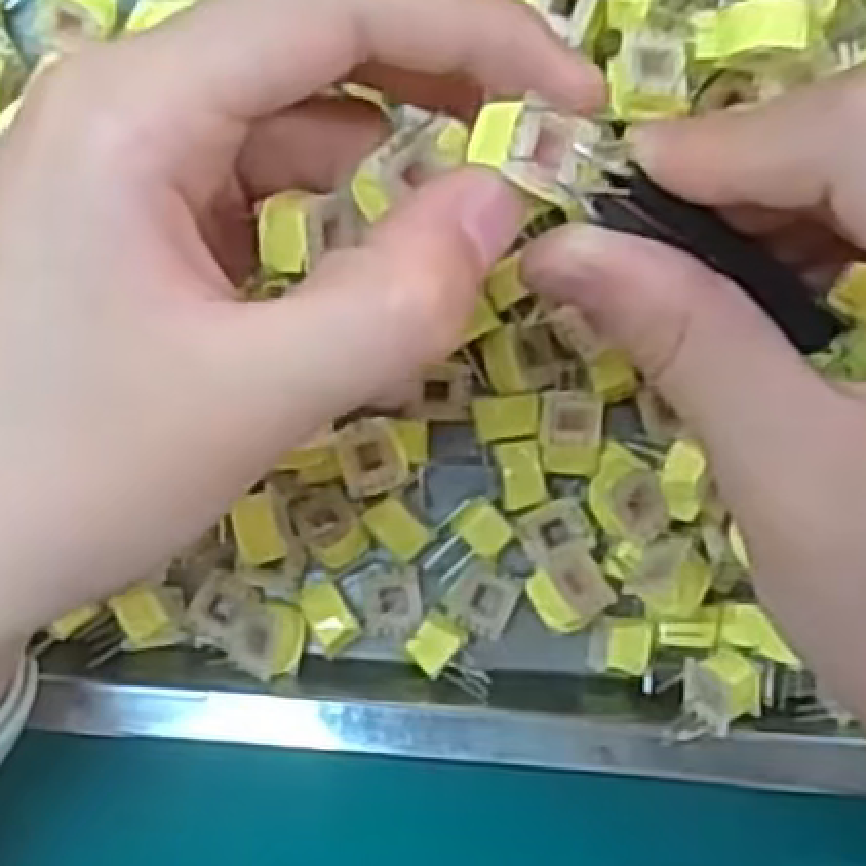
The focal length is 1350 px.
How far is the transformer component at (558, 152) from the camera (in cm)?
21.1
